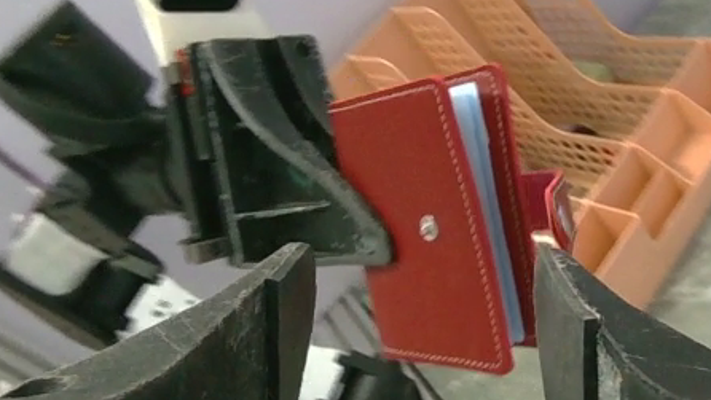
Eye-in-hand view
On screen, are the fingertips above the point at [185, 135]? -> No.
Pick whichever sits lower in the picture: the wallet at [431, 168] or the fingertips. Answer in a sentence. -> The fingertips are lower in the picture.
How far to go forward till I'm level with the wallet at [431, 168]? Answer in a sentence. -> The approach-axis offset between the TCP and the wallet at [431, 168] is 0.08 metres.
